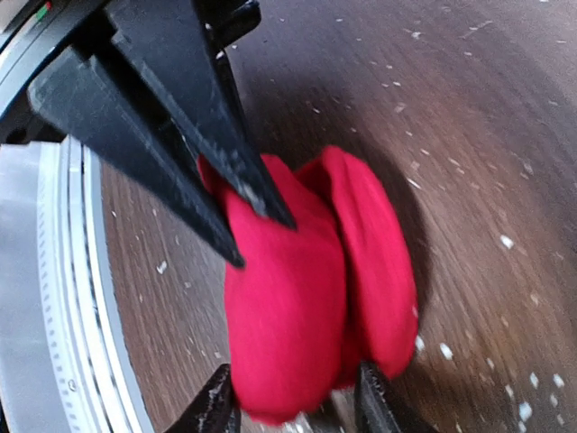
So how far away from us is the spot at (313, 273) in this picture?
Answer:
8.0 cm
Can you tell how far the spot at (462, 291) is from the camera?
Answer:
8.9 cm
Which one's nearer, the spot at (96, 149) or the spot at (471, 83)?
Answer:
The spot at (96, 149)
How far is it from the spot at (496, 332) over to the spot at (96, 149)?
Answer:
13.0 cm
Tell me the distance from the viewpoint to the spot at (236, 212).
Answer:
8.0 cm
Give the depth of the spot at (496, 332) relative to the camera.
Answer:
8.1 cm
